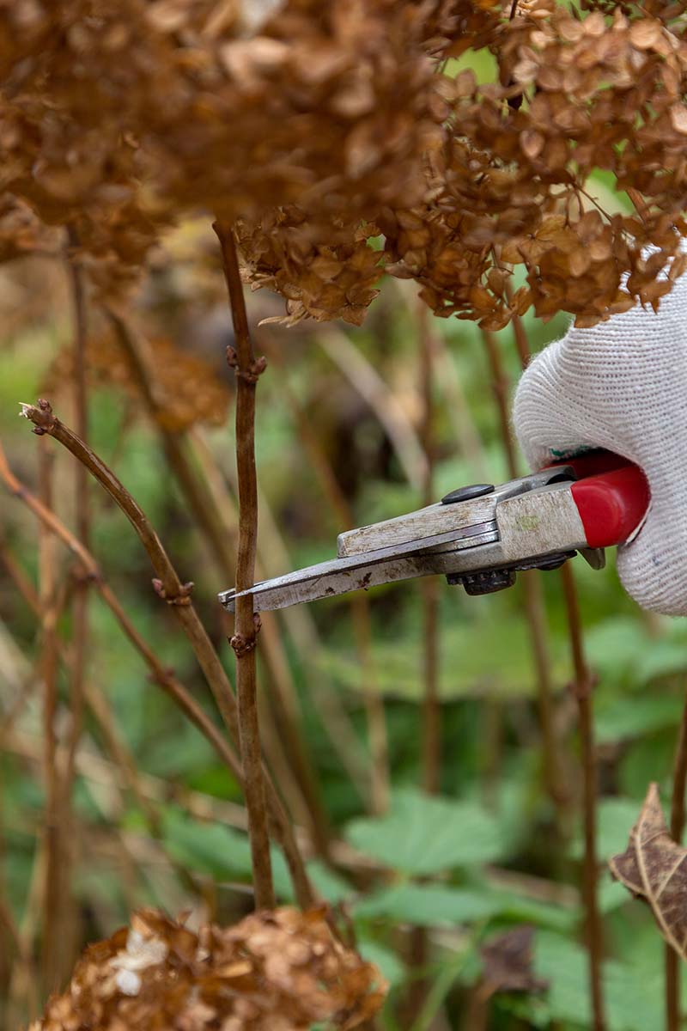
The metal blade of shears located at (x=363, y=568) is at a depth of 19.6 inches.
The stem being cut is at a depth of 19.9 inches.
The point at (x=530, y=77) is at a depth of 17.5 inches.
